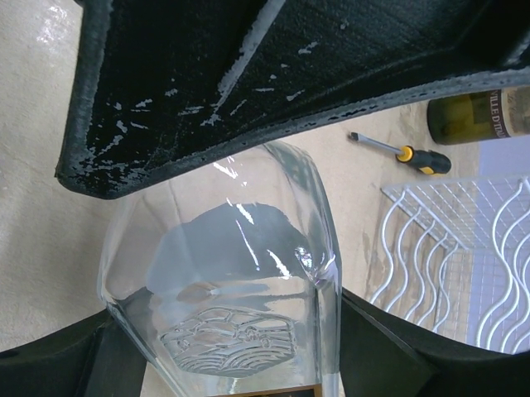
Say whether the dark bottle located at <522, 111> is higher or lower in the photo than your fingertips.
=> Higher.
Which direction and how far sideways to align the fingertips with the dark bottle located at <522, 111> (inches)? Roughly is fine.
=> Right 13 in.
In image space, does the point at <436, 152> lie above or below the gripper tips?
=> Above.
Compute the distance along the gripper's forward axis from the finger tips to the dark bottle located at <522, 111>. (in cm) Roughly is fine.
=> 28 cm.
